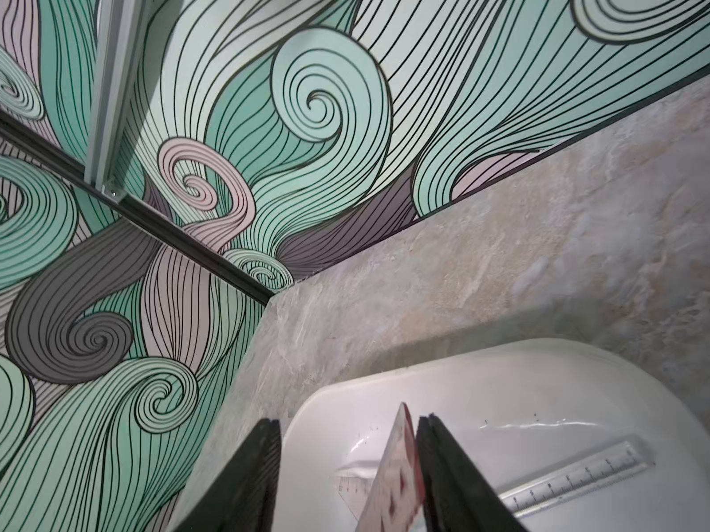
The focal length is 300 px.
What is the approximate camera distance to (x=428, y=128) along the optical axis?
0.338m

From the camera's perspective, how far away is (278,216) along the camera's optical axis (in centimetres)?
49.5

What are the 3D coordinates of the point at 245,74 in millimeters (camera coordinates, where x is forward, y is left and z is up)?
(328, 124, 202)

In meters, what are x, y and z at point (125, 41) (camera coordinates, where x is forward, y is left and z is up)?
(0.298, 0.240, 0.218)

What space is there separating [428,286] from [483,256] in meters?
0.058

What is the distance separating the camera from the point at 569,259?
21.8 centimetres

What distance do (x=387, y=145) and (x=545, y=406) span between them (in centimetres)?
29.2

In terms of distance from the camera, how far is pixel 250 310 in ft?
2.277

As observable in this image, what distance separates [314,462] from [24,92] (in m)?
0.616

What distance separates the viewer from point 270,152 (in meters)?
0.402

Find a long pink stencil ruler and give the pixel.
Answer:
[401,461]

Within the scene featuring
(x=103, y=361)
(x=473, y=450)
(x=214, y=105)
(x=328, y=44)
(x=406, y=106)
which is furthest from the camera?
(x=103, y=361)

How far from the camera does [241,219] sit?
0.519 meters

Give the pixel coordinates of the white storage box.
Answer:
[509, 369]

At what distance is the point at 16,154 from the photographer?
468mm

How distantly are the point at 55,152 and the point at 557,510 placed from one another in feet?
2.463

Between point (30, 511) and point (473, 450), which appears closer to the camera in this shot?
point (473, 450)

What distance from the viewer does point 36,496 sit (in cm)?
40.2

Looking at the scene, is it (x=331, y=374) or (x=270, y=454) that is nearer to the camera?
(x=270, y=454)
